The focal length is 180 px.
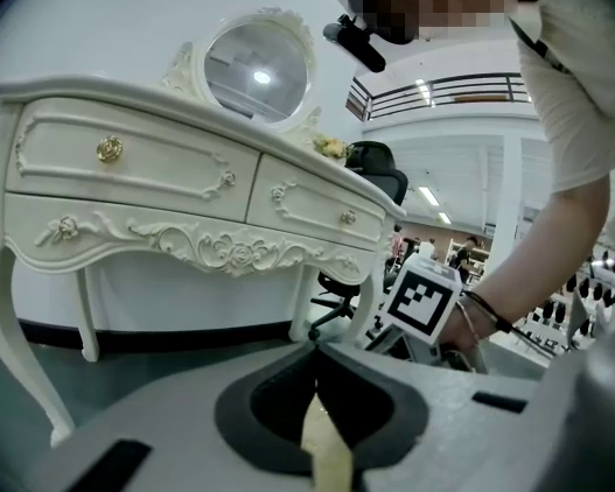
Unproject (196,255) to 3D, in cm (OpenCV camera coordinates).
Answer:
(-16.4, 1.3, 23.9)

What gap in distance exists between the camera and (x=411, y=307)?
150 millimetres

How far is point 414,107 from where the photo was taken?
2.40 meters

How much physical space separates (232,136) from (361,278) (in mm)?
423

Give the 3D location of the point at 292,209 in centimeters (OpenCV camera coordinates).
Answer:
(-2.8, -6.7, 31.8)

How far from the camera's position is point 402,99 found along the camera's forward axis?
2.58 meters

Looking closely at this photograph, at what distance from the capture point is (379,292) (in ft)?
1.83

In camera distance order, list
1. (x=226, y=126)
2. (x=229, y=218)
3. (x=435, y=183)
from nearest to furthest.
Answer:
(x=226, y=126) < (x=229, y=218) < (x=435, y=183)

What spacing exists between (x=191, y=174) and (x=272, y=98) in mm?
3442

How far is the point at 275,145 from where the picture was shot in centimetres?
25.8

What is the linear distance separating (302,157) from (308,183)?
1.91 inches

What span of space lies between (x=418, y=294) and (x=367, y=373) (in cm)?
11.8

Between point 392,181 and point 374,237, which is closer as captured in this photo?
point 374,237

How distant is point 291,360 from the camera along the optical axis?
3.16 inches

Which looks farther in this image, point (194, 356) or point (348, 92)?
point (348, 92)

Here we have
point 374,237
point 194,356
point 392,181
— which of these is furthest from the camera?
point 392,181

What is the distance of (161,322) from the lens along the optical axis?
0.56 metres

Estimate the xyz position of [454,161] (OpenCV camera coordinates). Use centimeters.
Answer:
(273.5, -165.1, 254.0)

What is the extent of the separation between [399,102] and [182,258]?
13.687 ft

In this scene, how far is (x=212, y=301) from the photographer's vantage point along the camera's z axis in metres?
0.67

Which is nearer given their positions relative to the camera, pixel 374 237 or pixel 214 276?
pixel 374 237

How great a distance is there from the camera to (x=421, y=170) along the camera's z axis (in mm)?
3518

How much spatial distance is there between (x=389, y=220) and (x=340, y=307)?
32.16 inches
